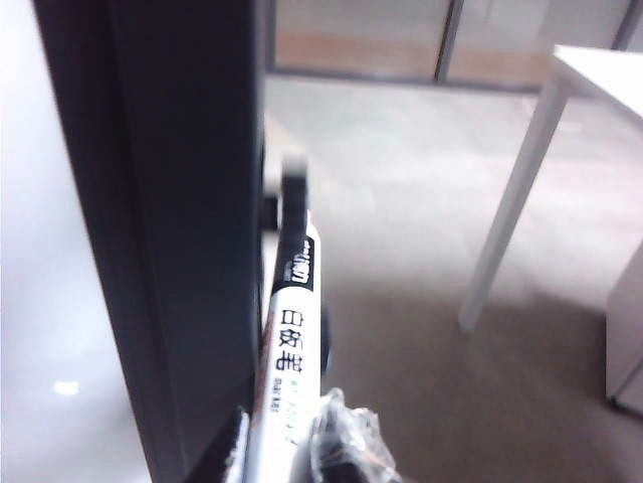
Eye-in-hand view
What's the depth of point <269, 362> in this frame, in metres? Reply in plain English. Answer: In this image, the depth of point <269, 362> is roughly 0.102 m.
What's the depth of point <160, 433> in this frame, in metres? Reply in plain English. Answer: In this image, the depth of point <160, 433> is roughly 0.134 m.
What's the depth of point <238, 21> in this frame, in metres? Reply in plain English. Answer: In this image, the depth of point <238, 21> is roughly 0.064 m.
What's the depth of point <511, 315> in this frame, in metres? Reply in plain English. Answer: In this image, the depth of point <511, 315> is roughly 1.356 m.
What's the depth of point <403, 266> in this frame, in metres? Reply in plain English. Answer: In this image, the depth of point <403, 266> is roughly 1.498 m.
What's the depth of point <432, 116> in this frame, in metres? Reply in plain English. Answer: In this image, the depth of point <432, 116> is roughly 2.539 m.
